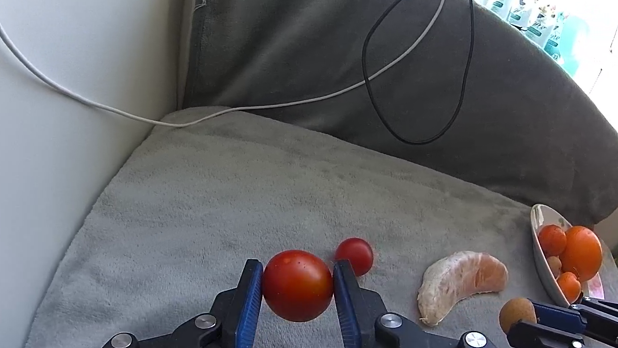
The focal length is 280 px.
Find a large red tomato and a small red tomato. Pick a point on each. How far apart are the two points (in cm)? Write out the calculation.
Large red tomato: at (297, 280), depth ~ 10.7 cm
Small red tomato: at (354, 249), depth ~ 17.5 cm
Difference across the image ~ 3.5 cm
Depth difference = 17.5 - 10.7 = 6.8 cm
Distance = sqrt(difference across the image**2 + depth difference**2) = sqrt(3.5**2 + 6.8**2) = 7.6 cm
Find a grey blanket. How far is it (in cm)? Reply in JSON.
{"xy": [230, 188], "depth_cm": 20.7}
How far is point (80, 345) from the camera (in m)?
0.100
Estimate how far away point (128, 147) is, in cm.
20.5
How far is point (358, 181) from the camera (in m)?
0.249
